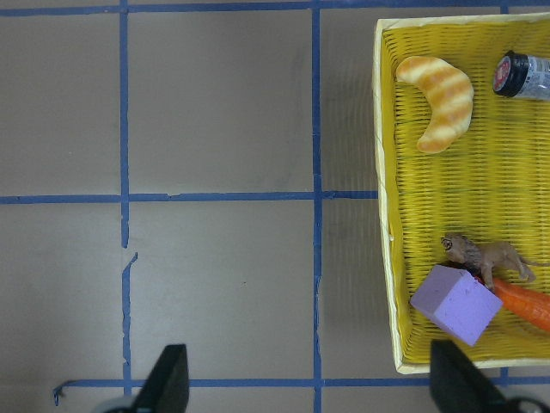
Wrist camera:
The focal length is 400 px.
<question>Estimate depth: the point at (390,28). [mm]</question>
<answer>435 millimeters</answer>
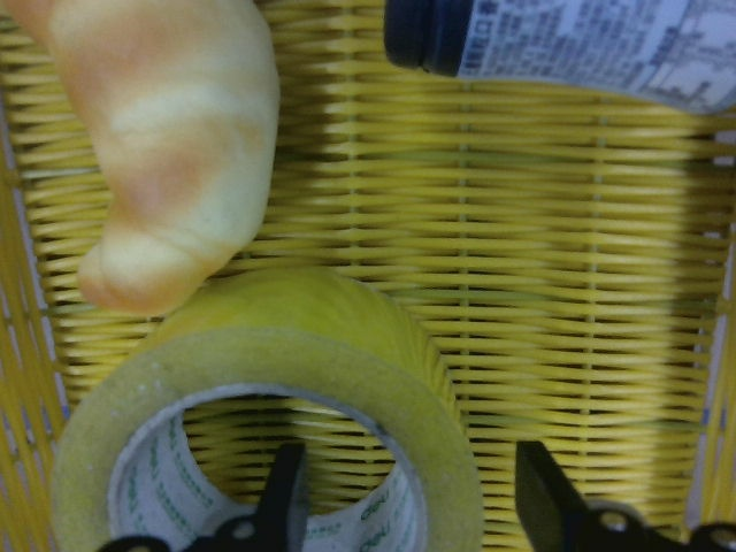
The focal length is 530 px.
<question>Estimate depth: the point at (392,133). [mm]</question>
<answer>154 millimeters</answer>
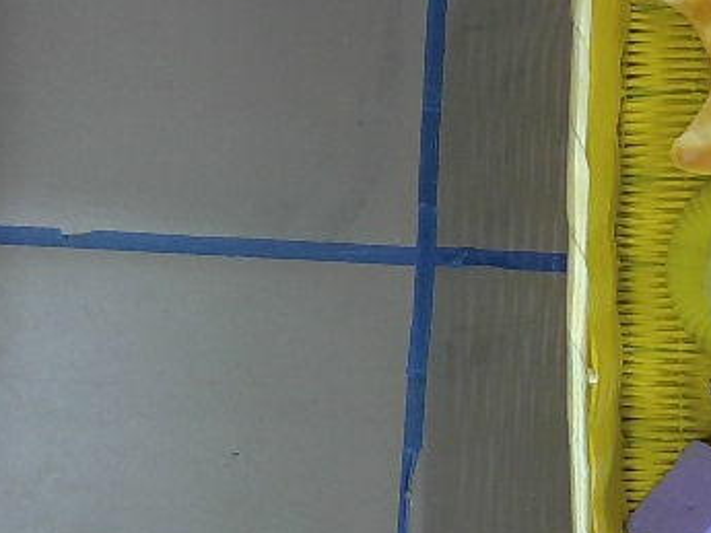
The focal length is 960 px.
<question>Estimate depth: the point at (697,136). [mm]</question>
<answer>464 millimeters</answer>
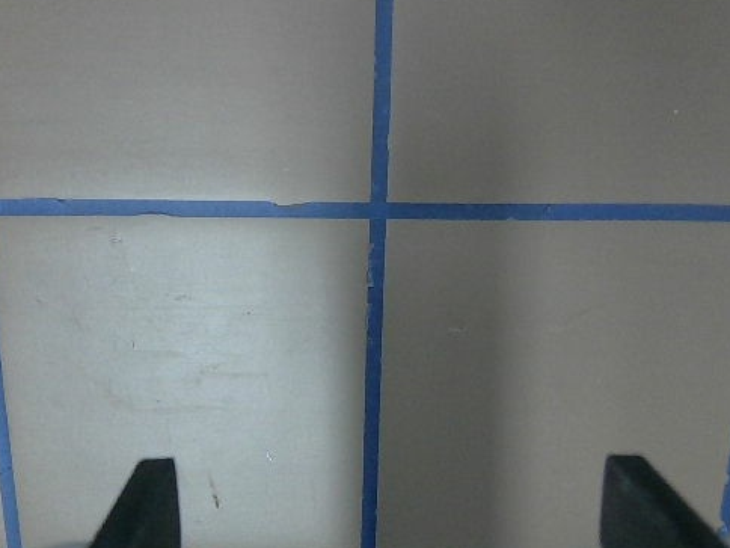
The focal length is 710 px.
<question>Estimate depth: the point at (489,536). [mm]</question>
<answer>469 millimeters</answer>
